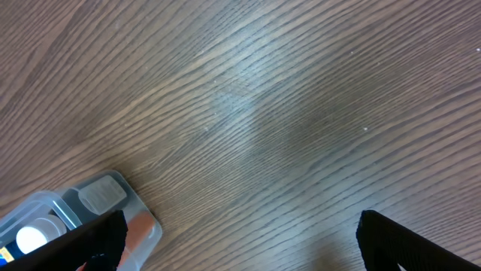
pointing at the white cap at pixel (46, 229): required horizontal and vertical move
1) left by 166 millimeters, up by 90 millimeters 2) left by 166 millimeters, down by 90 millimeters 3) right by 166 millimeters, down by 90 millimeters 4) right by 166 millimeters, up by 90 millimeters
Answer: 2
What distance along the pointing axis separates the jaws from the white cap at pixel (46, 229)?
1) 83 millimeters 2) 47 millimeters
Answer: 1
